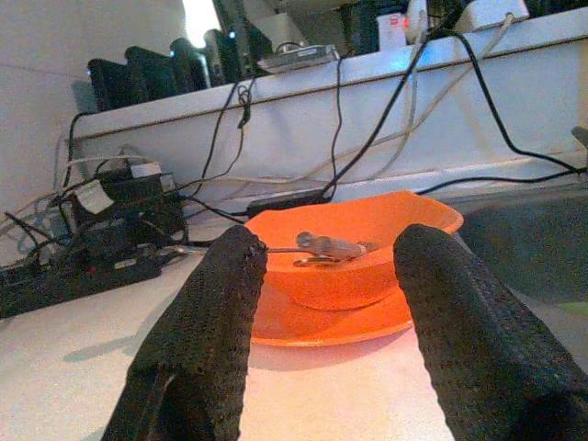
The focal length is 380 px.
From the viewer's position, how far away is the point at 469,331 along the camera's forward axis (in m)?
0.07

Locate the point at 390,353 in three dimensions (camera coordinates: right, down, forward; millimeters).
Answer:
(57, 82, 230)

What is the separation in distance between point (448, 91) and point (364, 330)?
1.514 ft

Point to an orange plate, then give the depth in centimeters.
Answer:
(322, 322), 26.5 centimeters

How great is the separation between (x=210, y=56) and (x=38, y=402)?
2.002 feet

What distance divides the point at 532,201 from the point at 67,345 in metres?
0.57

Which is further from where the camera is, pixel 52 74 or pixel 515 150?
pixel 52 74

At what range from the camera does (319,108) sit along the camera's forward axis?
61.6 centimetres

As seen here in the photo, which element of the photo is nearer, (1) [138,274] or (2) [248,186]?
(1) [138,274]

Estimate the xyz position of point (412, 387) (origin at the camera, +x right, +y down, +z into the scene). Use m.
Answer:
(0.062, 0.089, 0.200)

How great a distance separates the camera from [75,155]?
727mm

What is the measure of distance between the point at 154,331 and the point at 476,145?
61.8 cm

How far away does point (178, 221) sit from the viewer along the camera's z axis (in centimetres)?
64.4

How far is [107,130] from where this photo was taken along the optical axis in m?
0.70

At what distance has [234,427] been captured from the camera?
7.3 cm

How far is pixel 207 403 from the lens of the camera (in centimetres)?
6.1

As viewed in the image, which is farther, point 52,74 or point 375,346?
point 52,74

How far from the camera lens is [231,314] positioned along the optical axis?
0.07 metres
